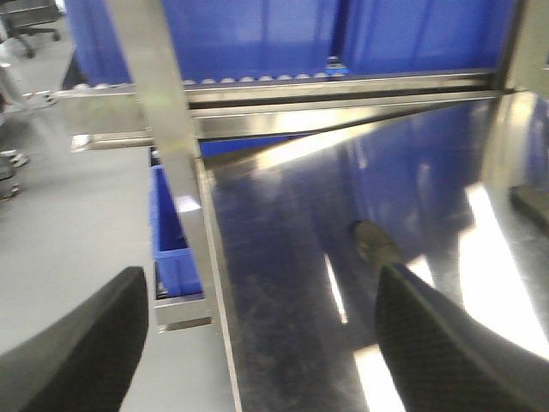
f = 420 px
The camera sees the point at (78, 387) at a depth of 3.1 inches.
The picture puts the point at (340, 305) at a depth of 18.0 inches.
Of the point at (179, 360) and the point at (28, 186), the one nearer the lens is the point at (179, 360).
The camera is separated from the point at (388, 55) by 30.7 inches.
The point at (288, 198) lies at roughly 23.7 inches from the camera.
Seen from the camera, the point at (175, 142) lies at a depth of 26.5 inches.
